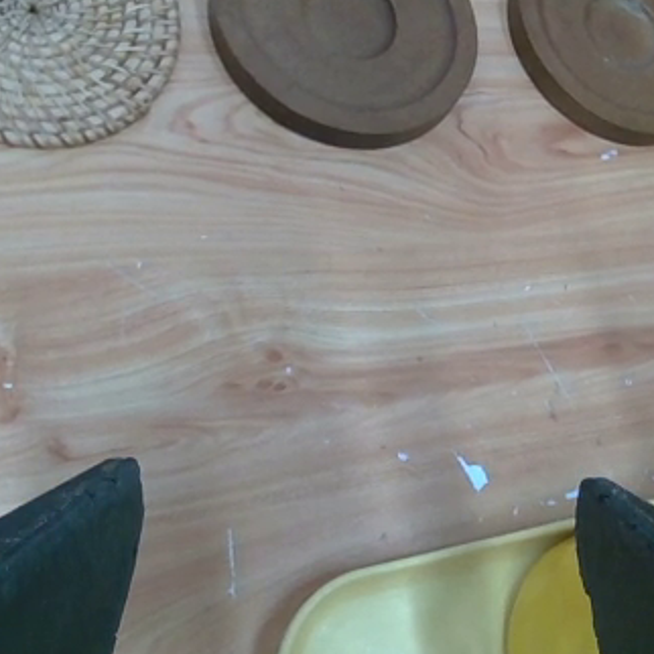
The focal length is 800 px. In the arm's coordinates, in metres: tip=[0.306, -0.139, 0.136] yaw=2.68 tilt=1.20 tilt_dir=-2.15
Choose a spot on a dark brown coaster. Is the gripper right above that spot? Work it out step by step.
Dark brown coaster: pixel (340, 17)
Spot straight below the gripper: (255, 554)
Error right in the picture ≈ 0.018 m
Error up in the picture ≈ 0.209 m
Picture right, in the arm's axes = (cos(yaw), sin(yaw)) = (cos(2.68), sin(2.68)) = (-0.895, 0.445)
Picture up, in the arm's axes = (-sin(yaw), cos(yaw)) = (-0.445, -0.895)
Move = error right × picture right + error up × picture up = 0.018 × (-0.895, 0.445) + 0.209 × (-0.445, -0.895) = (-0.109, -0.179) m
New position = tip + move = (0.306, -0.139) + (-0.109, -0.179) = (0.197, -0.318) m
Length of the move = √((-0.109)² + (-0.179)²) = 0.210 m
Lined up (within 0.02 m)? 0.210 ≥ 0.02, so no
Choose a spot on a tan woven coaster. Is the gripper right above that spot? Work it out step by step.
Tan woven coaster: pixel (19, 17)
Spot straight below the gripper: (255, 554)
Error right in the picture ≈ -0.098 m
Error up in the picture ≈ 0.180 m
Picture right, in the arm's axes = (cos(yaw), sin(yaw)) = (cos(2.68), sin(2.68)) = (-0.895, 0.445)
Picture up, in the arm's axes = (-sin(yaw), cos(yaw)) = (-0.445, -0.895)
Move = error right × picture right + error up × picture up = -0.098 × (-0.895, 0.445) + 0.180 × (-0.445, -0.895) = (0.008, -0.205) m
New position = tip + move = (0.306, -0.139) + (0.008, -0.205) = (0.314, -0.344) m
Length of the move = √(0.008² + (-0.205)²) = 0.205 m
Lined up (within 0.02 m)? 0.205 ≥ 0.02, so no
